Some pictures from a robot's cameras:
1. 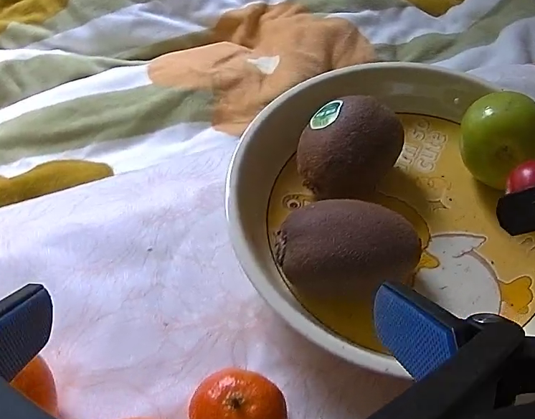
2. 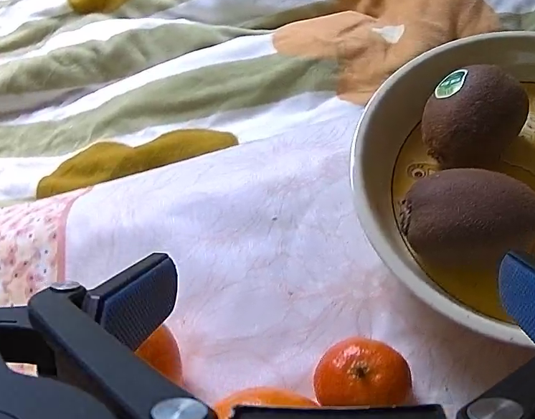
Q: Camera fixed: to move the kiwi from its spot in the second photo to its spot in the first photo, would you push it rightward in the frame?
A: no
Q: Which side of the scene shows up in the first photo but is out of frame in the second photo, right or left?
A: right
